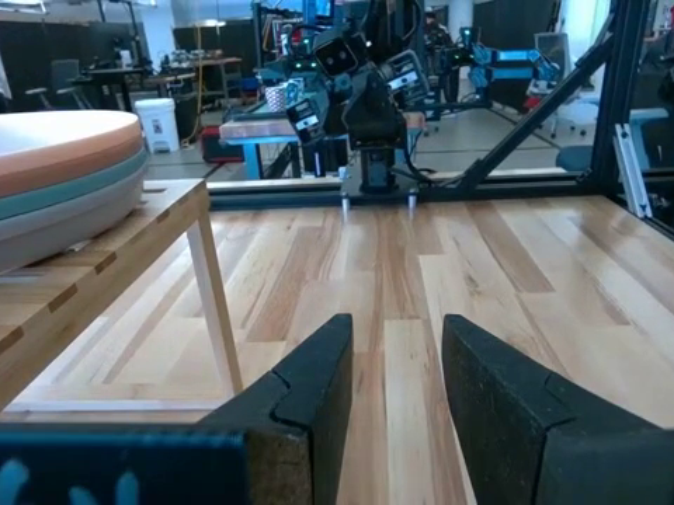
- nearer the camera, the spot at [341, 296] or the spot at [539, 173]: the spot at [341, 296]
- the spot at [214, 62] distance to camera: 436.6 centimeters
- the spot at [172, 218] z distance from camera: 24.2 centimeters
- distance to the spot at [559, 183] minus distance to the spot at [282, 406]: 67.0 centimeters
